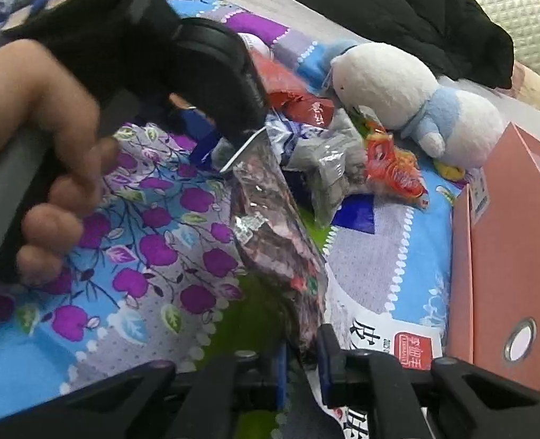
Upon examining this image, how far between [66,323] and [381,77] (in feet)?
1.292

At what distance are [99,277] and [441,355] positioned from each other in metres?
0.209

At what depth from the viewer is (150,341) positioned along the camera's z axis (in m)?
0.171

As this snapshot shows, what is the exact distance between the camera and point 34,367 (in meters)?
0.141

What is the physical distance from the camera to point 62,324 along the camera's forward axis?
15.9cm

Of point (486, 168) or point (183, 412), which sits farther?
point (486, 168)

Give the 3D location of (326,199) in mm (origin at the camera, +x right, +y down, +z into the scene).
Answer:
(40, -14, 277)

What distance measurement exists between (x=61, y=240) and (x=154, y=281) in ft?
0.206

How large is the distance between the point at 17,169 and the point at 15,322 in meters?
0.072

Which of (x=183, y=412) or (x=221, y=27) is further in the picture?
(x=221, y=27)

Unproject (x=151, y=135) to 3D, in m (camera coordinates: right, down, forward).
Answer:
(-0.097, -0.069, 0.306)

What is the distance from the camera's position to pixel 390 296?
256mm

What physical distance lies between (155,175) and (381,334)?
18.8 centimetres

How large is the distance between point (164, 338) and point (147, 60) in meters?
0.127

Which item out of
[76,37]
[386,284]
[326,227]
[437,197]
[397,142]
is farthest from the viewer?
[397,142]

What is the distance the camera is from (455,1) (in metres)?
0.760

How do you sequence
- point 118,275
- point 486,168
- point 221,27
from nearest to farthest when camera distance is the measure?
point 221,27, point 118,275, point 486,168

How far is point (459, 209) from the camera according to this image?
362mm

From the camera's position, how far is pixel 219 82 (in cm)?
17.8

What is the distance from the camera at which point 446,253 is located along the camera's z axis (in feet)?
1.022

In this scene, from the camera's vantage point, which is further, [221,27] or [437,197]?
[437,197]

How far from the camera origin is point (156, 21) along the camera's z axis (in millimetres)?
145

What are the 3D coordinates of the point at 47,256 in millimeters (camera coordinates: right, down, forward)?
(-94, 14, 145)
